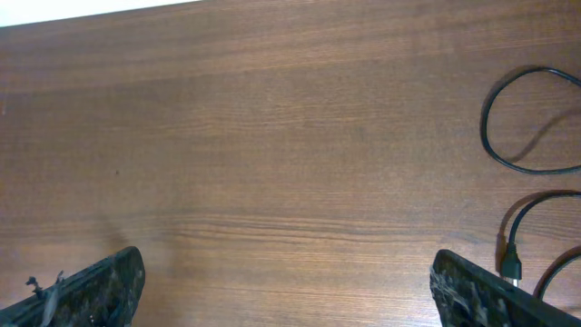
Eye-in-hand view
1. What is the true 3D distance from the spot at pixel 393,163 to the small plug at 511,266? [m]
0.192
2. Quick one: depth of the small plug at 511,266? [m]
0.368
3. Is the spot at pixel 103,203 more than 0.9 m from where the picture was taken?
nope
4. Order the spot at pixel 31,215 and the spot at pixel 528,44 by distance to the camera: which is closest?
spot at pixel 528,44
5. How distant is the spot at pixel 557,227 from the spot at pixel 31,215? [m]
0.803
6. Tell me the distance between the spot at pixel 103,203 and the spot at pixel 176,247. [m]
0.153
